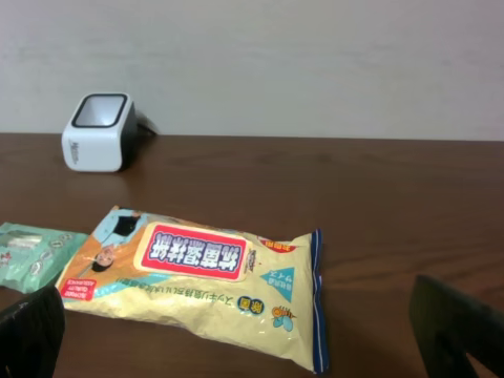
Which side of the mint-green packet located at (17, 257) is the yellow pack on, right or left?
right
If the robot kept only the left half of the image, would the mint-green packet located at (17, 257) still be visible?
yes
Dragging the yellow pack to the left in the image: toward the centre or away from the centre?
away from the centre
